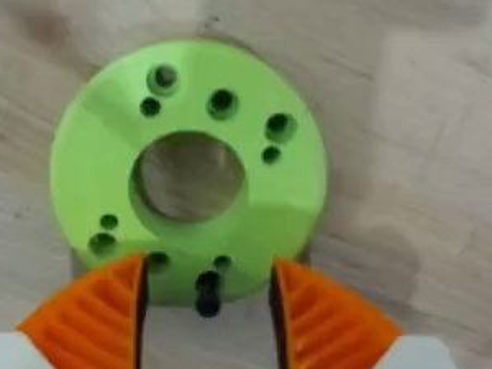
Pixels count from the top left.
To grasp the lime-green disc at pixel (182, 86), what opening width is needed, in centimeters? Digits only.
8.5
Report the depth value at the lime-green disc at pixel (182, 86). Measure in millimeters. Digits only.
175
